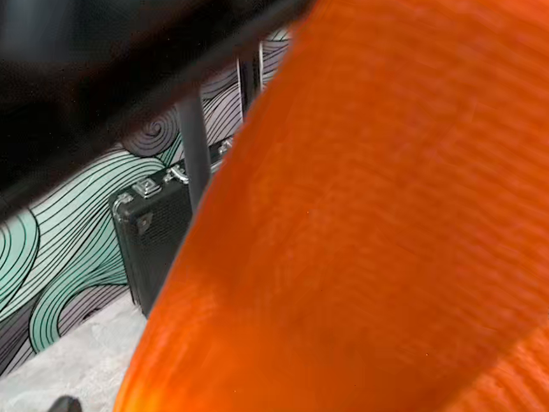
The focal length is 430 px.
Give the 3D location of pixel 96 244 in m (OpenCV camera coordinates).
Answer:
(-0.317, 0.065, 0.721)

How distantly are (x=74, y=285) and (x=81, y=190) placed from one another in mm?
163

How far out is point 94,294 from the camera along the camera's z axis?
2.390 ft

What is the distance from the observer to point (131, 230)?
0.580 metres

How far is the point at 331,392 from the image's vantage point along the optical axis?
0.068 metres

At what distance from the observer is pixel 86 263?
71.4 cm

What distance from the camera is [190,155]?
0.364 meters

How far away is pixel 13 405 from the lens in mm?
559

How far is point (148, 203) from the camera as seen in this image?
1.917 ft

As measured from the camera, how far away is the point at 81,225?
685 millimetres

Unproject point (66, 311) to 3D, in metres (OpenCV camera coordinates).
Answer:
(-0.359, 0.172, 0.696)

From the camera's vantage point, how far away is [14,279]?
606mm

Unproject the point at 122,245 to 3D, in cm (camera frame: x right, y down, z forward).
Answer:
(-22.4, 5.5, 60.1)
